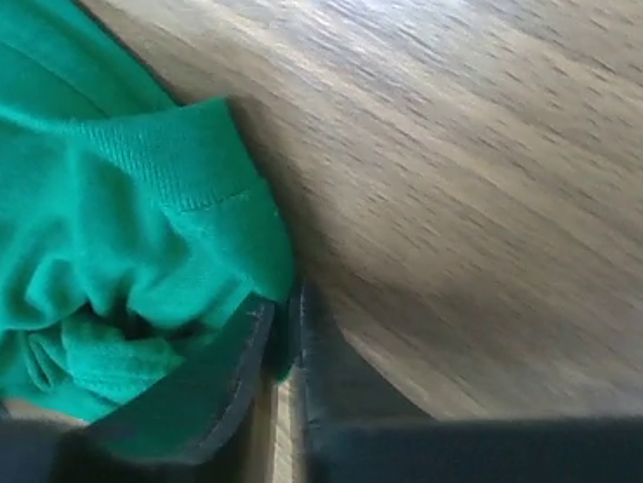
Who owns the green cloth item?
I can't tell from the photo who owns it.
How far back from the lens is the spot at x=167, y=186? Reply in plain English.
The camera is separated from the spot at x=167, y=186 by 13.1cm.
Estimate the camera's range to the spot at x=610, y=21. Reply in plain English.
Along the camera's viewing axis, the spot at x=610, y=21 is 9.4cm out.
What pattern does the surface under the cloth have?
It has a brown wood-grain pattern with streaks and short dark flecks.
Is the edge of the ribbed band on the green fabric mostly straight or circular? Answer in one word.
Straight
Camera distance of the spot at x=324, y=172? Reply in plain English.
Along the camera's viewing axis, the spot at x=324, y=172 is 13.4cm out.
